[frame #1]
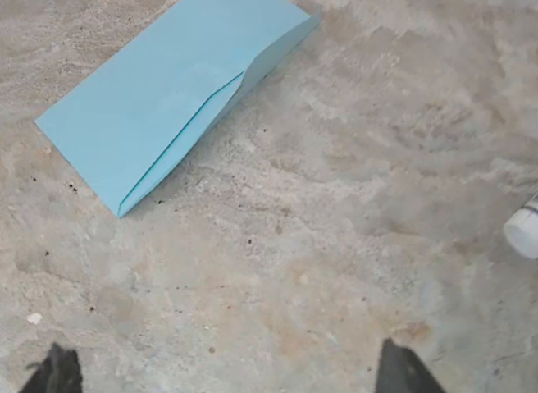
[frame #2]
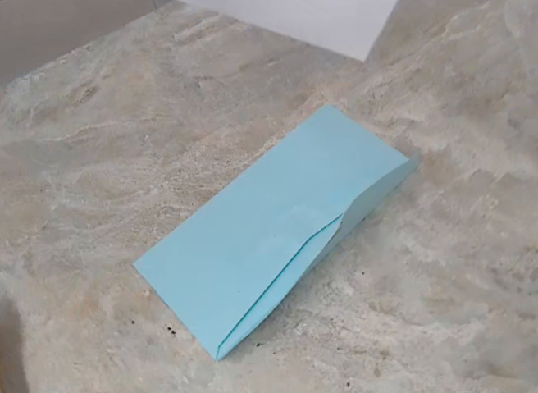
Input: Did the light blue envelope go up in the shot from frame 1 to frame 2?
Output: No.
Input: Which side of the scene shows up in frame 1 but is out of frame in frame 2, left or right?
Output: Right.
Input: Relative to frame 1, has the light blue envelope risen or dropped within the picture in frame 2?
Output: Dropped.
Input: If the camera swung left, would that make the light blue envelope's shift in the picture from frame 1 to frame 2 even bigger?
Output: Yes.
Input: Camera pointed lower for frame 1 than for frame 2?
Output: Yes.
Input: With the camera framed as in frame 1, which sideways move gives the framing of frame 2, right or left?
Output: Left.
